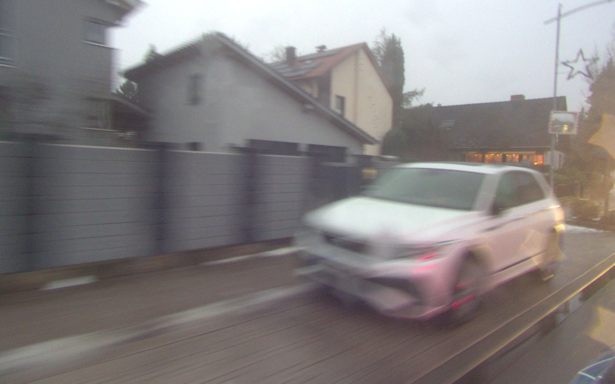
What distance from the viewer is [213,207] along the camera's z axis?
18.9ft

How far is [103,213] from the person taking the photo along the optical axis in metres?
4.67

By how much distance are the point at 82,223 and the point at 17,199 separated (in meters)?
0.71

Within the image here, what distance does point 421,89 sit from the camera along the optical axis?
40414mm

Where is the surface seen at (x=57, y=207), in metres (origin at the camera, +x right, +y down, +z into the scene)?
(-2.78, 0.17, 4.21)

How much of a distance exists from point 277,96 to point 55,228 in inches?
442

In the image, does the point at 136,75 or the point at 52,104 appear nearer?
the point at 136,75

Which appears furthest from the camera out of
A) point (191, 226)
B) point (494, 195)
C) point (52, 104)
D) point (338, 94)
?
point (338, 94)

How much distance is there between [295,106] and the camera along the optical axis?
1541cm

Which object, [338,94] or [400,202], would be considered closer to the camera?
[400,202]

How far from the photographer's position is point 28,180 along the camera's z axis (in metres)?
4.05

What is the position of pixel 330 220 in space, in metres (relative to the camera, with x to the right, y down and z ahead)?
(0.25, 0.30, 4.47)

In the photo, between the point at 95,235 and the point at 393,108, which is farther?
the point at 393,108

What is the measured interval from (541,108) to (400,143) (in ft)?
48.5

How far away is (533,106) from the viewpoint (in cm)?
3638

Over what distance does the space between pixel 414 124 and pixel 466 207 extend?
111 feet

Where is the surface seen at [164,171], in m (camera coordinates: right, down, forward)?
(-1.90, -0.26, 5.14)

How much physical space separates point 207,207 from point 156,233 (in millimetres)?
843

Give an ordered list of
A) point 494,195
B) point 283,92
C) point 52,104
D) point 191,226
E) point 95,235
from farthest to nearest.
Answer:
point 283,92, point 52,104, point 191,226, point 494,195, point 95,235

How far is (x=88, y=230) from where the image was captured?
178 inches

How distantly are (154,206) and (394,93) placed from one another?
29.1m

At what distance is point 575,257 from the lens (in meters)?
7.77

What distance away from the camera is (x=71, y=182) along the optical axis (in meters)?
4.38
